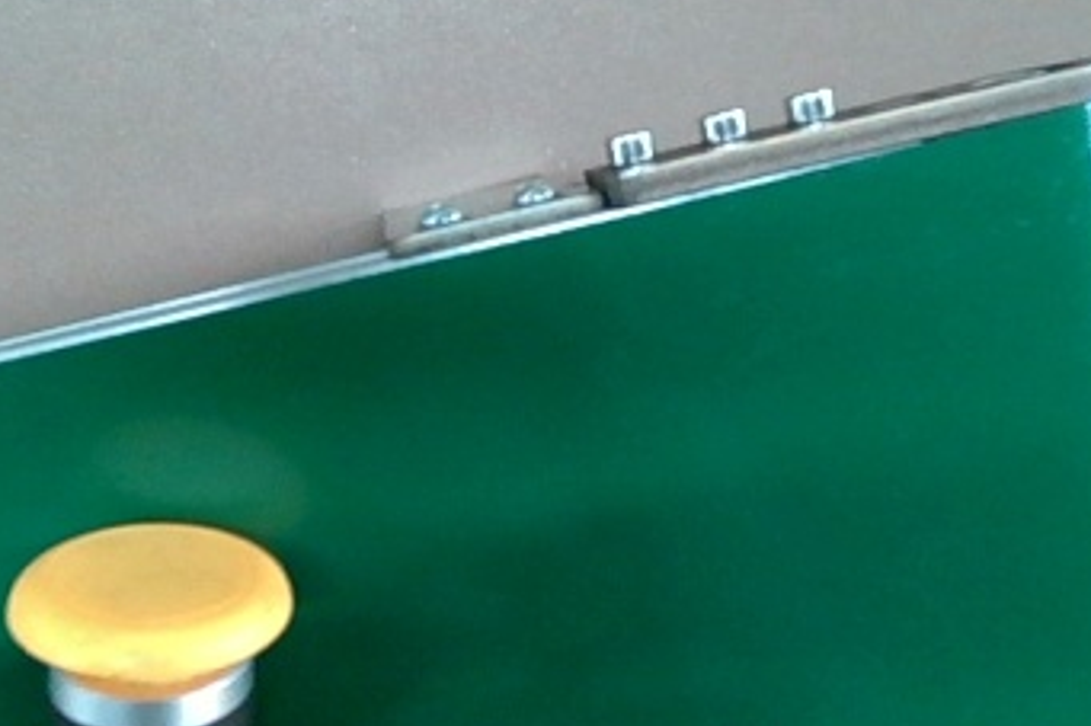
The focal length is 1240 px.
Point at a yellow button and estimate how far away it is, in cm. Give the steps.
Location: (142, 612)
Edges: (7, 612), (289, 612)
Span in pixels = 289 - 7 = 282 px
Actual span ~ 4.0 cm
Depth = focal length * actual span / span in pixels = 1240 * 4.0 / 282 = 17.6 cm
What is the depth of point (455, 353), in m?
0.188
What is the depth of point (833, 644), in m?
0.198
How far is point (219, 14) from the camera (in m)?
0.247
